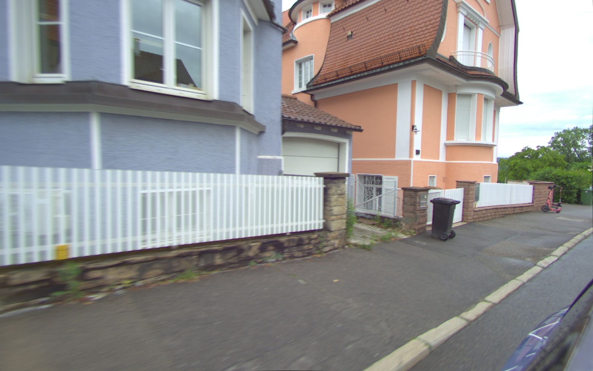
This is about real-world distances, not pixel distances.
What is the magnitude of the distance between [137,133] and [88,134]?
0.56 metres

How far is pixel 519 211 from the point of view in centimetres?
1264

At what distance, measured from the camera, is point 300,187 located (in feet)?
16.8

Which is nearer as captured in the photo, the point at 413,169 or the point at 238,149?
the point at 238,149

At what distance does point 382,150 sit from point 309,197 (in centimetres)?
747

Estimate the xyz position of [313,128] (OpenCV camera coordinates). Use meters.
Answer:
(0.54, -1.36, 8.07)

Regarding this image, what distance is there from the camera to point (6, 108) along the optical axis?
395 centimetres

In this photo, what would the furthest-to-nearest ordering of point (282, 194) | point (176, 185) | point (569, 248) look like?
point (569, 248) → point (282, 194) → point (176, 185)

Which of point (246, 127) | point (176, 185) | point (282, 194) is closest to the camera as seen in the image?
point (176, 185)

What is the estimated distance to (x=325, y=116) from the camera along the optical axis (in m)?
9.02

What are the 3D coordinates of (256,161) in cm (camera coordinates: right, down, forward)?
(-76, -42, 653)

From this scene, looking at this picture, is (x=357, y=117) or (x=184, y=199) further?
(x=357, y=117)

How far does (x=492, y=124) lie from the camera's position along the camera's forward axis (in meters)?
13.4

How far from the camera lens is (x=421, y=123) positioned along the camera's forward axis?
36.5 ft

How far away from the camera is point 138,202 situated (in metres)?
4.25

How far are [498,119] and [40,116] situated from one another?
61.4 feet

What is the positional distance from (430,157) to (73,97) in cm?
1126

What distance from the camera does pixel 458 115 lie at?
41.1ft

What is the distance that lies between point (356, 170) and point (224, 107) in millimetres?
8657

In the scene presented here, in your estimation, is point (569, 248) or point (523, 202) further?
point (523, 202)

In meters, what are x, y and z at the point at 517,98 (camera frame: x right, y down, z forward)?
(11.44, -4.06, 15.60)

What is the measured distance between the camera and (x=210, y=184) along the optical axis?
489cm

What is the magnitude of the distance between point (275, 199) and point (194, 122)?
1.66 m
